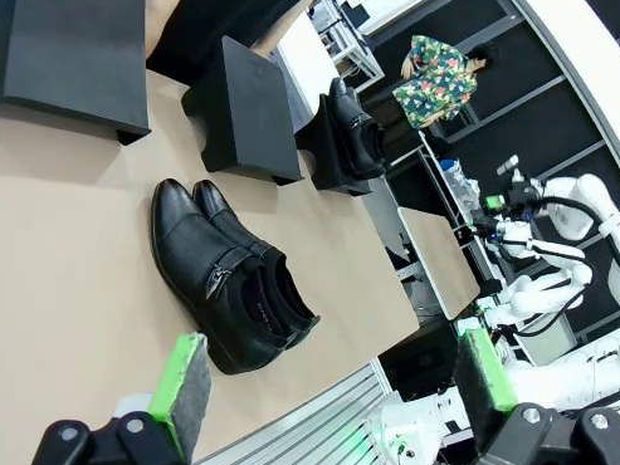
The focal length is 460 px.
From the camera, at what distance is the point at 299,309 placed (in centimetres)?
60.8

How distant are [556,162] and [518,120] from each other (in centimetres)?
65.0

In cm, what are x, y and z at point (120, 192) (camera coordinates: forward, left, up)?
(54.9, 24.3, 4.9)

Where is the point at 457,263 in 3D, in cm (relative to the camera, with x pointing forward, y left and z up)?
(266.5, -88.9, -19.1)

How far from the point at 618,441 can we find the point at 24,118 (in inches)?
22.78

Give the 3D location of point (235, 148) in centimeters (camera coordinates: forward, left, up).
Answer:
(71.5, 11.9, 13.3)

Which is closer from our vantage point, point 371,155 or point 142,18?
point 142,18

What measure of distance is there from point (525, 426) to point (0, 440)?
0.383 meters

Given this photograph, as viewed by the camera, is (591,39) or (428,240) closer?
(428,240)

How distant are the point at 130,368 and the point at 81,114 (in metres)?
0.281

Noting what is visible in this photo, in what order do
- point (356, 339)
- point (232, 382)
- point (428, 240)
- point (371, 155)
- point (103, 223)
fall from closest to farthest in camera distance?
point (103, 223), point (232, 382), point (356, 339), point (371, 155), point (428, 240)

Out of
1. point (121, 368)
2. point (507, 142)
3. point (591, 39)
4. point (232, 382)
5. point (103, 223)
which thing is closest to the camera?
point (121, 368)

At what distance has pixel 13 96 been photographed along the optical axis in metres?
0.371

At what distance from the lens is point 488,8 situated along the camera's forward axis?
4.703m

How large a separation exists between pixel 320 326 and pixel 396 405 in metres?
0.458

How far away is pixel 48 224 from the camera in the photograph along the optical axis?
1.423 feet

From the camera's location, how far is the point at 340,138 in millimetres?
1109

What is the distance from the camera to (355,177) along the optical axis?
113.9 centimetres

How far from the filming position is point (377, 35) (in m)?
5.442

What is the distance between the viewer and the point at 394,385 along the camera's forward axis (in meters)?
2.257

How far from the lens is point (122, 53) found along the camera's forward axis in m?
0.527

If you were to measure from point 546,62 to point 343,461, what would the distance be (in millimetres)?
4989
